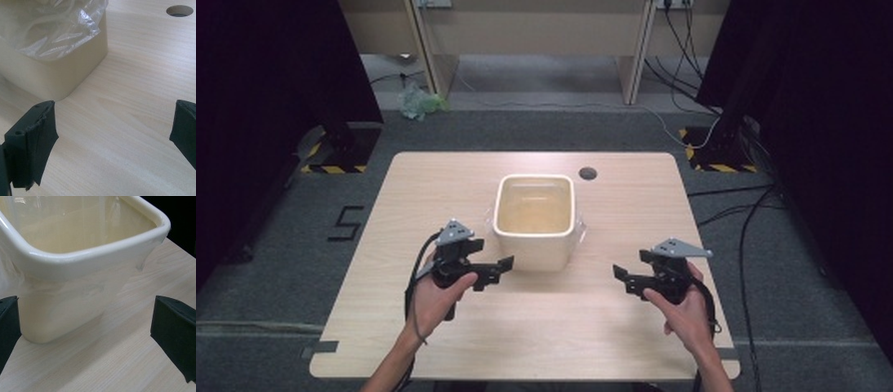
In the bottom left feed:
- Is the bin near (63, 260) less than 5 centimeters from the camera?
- No
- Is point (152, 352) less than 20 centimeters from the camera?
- No
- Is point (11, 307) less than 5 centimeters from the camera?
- No
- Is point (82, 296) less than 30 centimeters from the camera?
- Yes
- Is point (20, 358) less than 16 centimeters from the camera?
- No
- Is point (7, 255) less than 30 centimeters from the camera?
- Yes
